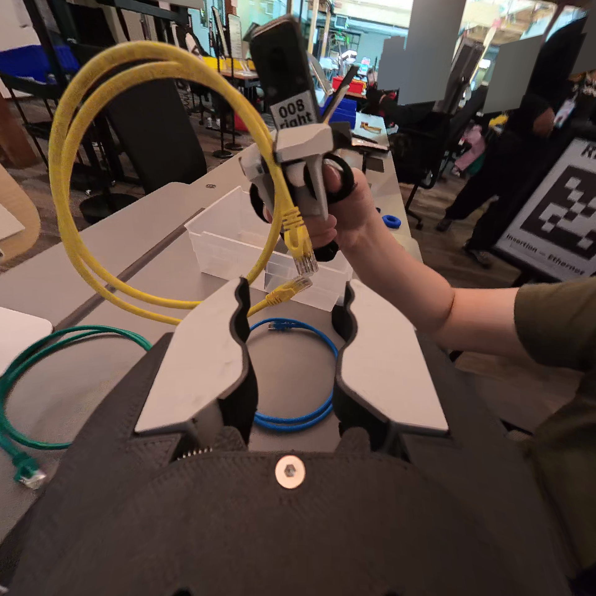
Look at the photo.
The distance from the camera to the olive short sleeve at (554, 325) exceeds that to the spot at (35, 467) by 50 millimetres.
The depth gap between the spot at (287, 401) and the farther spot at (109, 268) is 127 millimetres.
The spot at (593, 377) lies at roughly 280 millimetres from the camera.
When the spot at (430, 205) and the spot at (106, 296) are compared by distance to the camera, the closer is the spot at (106, 296).
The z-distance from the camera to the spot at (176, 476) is 49 millimetres.
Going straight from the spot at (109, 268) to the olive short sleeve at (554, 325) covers 671 millimetres.
